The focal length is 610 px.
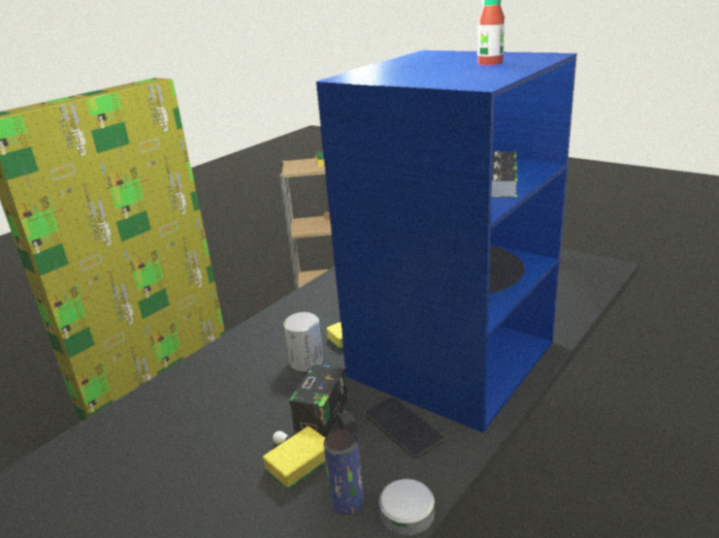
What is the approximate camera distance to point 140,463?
3.610ft

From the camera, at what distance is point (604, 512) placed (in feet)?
6.769

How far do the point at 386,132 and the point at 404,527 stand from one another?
23.93 inches

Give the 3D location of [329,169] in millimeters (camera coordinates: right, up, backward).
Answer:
(-53, 177, -1070)

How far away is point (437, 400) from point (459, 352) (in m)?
0.136

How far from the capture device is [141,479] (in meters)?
1.066

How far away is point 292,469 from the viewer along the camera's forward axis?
1.016 m

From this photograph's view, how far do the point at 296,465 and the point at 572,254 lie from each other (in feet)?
3.454

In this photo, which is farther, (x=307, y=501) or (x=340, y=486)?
(x=307, y=501)

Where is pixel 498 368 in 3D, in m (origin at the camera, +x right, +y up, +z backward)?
(0.287, -0.206, -1.259)

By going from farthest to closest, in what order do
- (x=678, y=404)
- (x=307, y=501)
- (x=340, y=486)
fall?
(x=678, y=404), (x=307, y=501), (x=340, y=486)

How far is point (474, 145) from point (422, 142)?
8.9 centimetres

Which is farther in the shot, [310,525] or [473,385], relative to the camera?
[473,385]

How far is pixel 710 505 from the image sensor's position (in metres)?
2.058

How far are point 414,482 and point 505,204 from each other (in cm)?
47.2

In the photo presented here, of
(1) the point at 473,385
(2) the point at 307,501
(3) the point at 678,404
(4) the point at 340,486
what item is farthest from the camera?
(3) the point at 678,404

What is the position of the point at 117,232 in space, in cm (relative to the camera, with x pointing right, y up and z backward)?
(-90.1, 13.8, -225.8)

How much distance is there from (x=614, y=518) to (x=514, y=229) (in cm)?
130.4

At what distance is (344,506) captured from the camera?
0.955 metres

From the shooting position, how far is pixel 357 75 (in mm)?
1035

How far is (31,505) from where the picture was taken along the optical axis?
1030 millimetres

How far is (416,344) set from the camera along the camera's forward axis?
3.668ft
